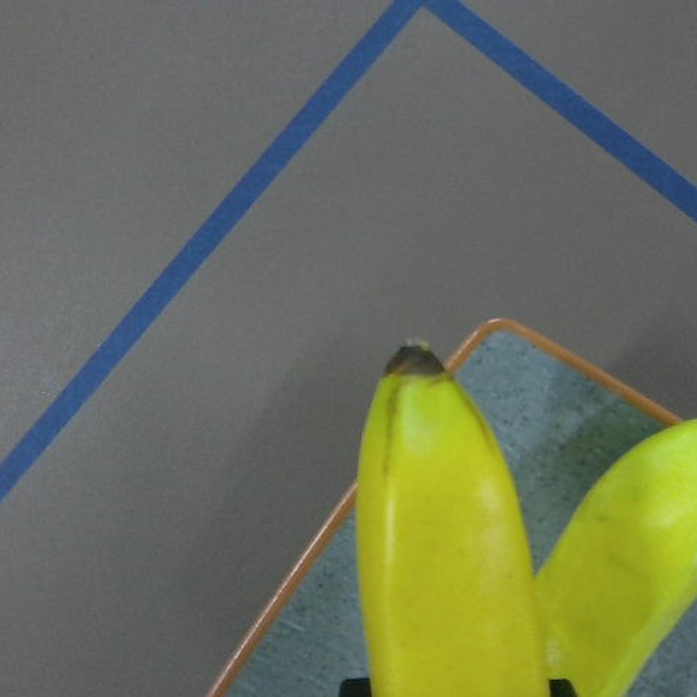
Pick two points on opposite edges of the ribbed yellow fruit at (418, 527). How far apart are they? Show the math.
Real span ~ 3.2 cm
Opposite edges: (357, 536), (520, 514)
Apparent span = sqrt((520 - 357)**2 + (536 - 514)**2) = 164 px
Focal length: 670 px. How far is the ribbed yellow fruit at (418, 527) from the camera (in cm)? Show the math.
Depth = focal length * real span / apparent span = 670 * 3.2 / 164 = 13.1 cm
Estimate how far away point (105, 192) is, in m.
0.275
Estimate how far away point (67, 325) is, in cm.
27.4
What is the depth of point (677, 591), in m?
0.170
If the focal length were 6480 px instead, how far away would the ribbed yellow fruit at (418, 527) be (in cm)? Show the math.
Depth = focal length * real span / apparent span = 6480 * 3.2 / 164 = 126.4 cm
